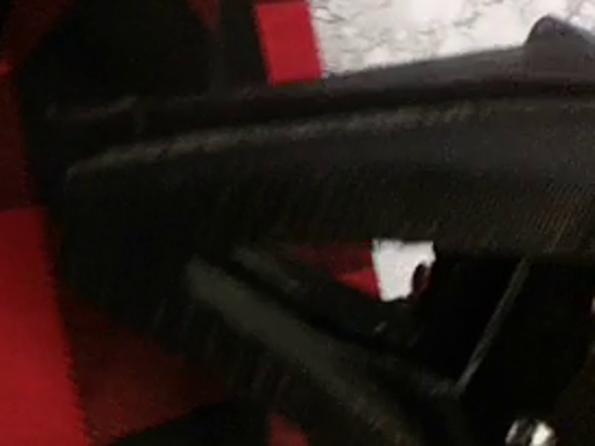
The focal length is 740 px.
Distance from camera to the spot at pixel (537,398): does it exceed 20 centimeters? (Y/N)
N
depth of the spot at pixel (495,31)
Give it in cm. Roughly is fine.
34 centimeters
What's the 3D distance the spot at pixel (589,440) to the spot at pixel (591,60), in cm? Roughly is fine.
5 centimeters
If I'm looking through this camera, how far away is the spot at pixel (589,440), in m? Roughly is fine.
0.09 meters
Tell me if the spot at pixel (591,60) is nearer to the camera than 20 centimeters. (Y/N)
Y
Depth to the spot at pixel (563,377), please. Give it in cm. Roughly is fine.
8 centimeters
